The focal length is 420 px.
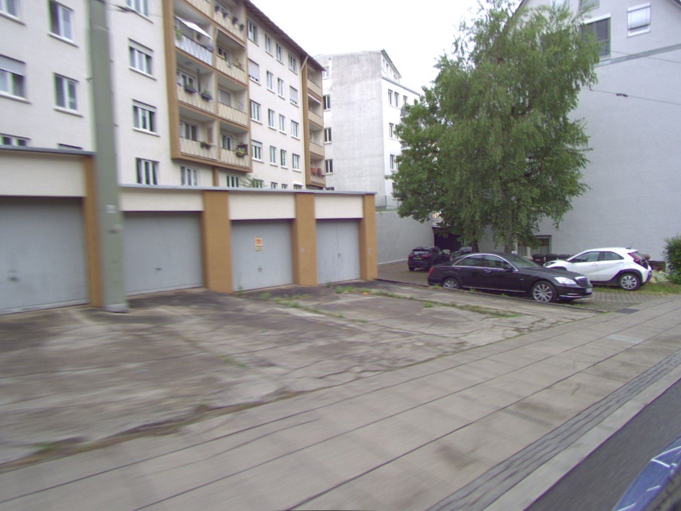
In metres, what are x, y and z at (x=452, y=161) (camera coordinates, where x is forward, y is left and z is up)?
(18.91, -4.96, 4.03)

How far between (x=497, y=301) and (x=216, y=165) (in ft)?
64.6

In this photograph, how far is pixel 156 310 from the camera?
8228mm

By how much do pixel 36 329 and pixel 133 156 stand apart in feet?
51.9

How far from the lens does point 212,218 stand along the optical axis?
11827 mm

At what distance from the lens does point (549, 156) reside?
18.2 metres

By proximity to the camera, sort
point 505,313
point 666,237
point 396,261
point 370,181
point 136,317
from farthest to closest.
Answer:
point 370,181 > point 396,261 > point 666,237 > point 505,313 > point 136,317

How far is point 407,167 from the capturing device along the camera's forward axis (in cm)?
2263

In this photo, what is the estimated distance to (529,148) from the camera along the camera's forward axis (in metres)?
18.9

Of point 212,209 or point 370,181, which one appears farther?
point 370,181

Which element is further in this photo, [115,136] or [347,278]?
[347,278]

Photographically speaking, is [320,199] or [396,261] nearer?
[320,199]

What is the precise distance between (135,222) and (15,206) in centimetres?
318

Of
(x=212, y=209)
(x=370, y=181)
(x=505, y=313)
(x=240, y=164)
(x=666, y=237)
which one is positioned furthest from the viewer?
(x=370, y=181)

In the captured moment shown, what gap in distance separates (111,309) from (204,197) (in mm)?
4667

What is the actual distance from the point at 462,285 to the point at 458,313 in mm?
5334

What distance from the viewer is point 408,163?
24536mm

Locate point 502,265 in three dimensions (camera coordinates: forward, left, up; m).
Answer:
(13.01, -4.91, -0.30)

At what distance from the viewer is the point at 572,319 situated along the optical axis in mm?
8708

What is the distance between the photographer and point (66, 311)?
758cm

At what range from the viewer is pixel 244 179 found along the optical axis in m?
28.9

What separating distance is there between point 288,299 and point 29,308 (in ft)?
17.2

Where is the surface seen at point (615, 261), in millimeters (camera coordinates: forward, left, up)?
(16178, -10260, -224)
